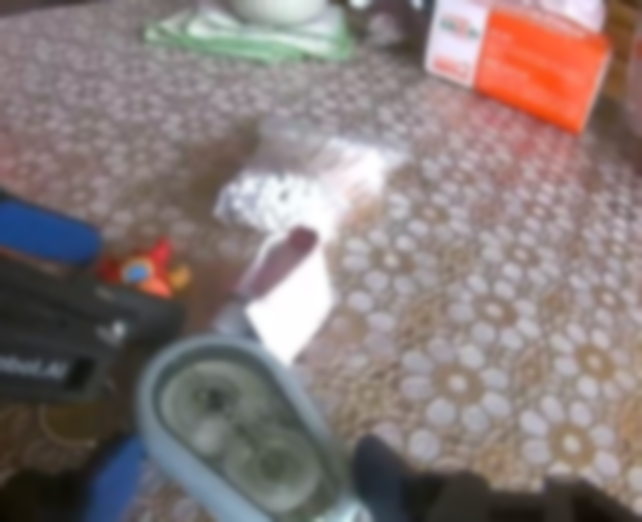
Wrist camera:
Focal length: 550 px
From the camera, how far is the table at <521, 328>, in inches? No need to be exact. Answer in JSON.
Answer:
{"answer_in": 8}
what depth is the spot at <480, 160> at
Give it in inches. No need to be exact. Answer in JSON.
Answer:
{"answer_in": 12}
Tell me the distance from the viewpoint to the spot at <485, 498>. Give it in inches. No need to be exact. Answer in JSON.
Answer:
{"answer_in": 3}
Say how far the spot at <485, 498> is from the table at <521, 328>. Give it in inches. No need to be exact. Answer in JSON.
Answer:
{"answer_in": 6}
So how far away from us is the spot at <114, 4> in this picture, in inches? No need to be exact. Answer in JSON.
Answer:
{"answer_in": 20}
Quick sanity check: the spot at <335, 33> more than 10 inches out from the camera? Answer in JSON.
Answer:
{"answer": true}
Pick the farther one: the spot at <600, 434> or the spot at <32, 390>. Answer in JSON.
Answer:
{"answer": "spot at <600, 434>"}
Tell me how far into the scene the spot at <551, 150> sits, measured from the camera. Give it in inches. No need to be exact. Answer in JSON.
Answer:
{"answer_in": 13}
